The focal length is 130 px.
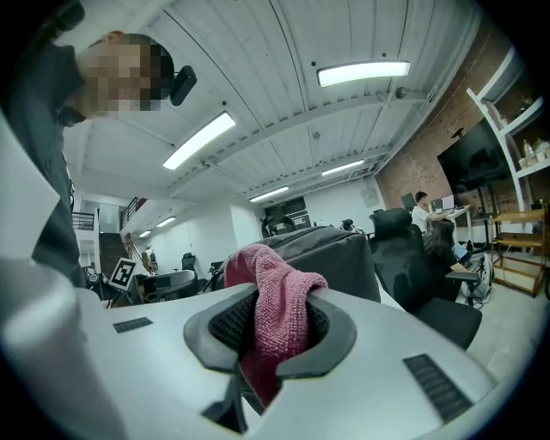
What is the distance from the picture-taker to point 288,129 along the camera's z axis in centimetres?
180.6

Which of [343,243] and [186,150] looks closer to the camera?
[343,243]

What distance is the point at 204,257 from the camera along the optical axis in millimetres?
3831

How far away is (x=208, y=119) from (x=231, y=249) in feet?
10.092

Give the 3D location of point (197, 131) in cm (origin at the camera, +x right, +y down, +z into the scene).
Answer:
(-87.0, -102.5, 123.2)

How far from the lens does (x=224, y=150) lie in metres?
2.183

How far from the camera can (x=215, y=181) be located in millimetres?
3159

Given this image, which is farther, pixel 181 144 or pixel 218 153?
pixel 218 153

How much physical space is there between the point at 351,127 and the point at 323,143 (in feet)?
2.325

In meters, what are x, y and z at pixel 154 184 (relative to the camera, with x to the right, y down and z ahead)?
(-2.733, -0.797, 2.371)

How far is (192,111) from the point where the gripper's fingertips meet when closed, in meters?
2.109

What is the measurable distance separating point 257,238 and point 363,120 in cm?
446.3

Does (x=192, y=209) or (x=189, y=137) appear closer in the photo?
(x=189, y=137)

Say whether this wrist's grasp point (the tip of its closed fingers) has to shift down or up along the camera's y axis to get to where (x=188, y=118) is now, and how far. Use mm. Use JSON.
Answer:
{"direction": "up", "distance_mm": 1415}

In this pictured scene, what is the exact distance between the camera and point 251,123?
1.757m

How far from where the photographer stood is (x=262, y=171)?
3336 mm

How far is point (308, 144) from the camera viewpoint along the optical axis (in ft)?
8.538

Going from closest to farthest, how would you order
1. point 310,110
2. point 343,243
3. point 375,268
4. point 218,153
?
point 343,243
point 375,268
point 310,110
point 218,153

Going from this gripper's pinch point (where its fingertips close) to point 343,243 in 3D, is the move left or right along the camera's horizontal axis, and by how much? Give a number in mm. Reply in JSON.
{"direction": "right", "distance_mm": 133}

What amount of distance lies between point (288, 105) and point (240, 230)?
3.253 m

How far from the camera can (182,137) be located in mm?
1591

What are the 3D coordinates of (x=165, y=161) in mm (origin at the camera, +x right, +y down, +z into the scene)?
(-1496, -798, 1449)

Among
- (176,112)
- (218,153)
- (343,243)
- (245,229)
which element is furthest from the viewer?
(245,229)

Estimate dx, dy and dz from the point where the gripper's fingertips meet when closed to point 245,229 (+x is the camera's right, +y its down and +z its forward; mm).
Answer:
(-822, 307, 3939)

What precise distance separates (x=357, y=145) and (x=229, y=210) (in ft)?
13.143

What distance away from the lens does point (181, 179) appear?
2570 millimetres

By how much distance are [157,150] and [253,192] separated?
3.012 m
